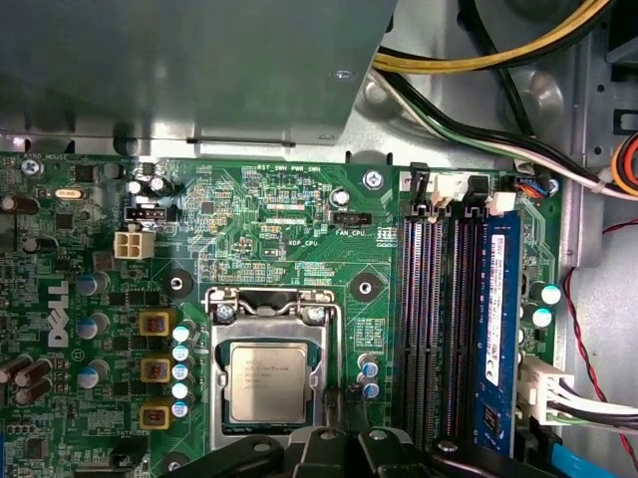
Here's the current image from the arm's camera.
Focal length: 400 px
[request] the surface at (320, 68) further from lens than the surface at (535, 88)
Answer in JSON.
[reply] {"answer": false}
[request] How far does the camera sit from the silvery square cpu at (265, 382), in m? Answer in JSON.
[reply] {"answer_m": 0.151}
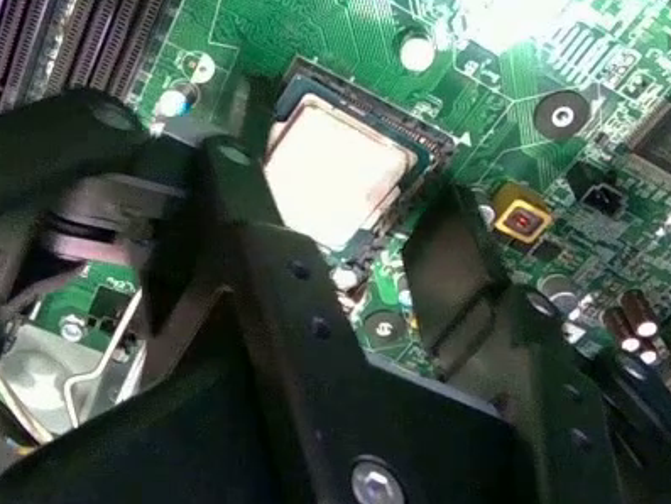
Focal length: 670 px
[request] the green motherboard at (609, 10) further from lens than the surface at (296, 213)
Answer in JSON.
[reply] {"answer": false}
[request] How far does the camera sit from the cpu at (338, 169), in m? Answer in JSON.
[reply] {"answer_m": 0.154}
